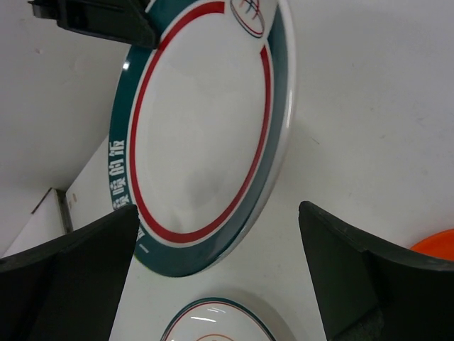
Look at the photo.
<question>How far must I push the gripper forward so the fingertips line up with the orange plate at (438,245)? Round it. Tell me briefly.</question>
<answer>1 cm.</answer>
